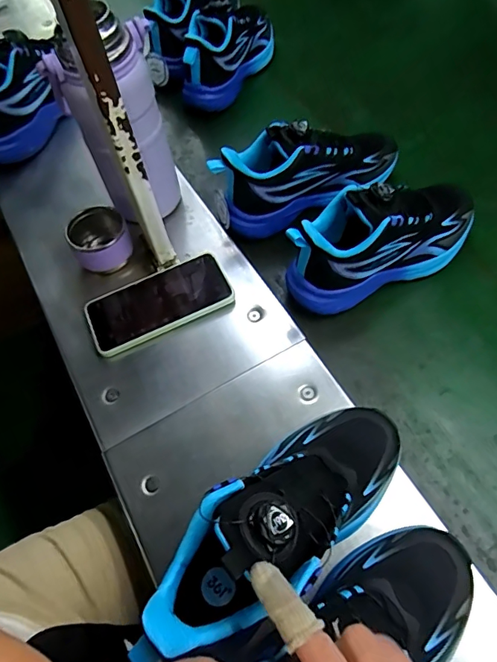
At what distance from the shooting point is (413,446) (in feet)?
1.486

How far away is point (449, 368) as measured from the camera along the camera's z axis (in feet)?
1.625

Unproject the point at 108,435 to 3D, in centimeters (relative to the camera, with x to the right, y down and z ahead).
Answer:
(-14.0, 10.5, 46.5)

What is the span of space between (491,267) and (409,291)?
0.102 m

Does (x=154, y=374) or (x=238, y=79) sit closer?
(x=154, y=374)

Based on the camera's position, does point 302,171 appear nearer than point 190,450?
No

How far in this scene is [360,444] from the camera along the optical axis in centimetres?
38.5

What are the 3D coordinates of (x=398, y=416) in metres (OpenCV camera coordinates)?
(0.152, 0.087, 0.469)

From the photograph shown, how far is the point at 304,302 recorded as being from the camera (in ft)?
1.723

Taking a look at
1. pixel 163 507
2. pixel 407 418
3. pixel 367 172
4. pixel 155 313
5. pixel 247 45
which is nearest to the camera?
pixel 163 507

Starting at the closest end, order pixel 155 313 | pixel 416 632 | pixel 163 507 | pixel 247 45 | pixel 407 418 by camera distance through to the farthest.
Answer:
pixel 416 632, pixel 163 507, pixel 407 418, pixel 155 313, pixel 247 45

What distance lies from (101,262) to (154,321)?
0.099 meters

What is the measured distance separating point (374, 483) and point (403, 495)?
7.2 centimetres

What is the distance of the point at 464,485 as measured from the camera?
43.3 cm

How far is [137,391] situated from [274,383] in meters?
0.144

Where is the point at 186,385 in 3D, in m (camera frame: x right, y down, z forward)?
(-0.065, 0.057, 0.485)

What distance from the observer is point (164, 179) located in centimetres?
56.9

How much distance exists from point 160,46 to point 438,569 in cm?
82.1

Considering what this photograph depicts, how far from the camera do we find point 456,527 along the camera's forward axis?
16.30 inches

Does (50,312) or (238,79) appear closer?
(50,312)

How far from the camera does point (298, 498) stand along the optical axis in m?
0.334

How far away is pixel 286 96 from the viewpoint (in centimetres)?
75.0

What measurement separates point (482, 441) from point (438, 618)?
0.188 metres
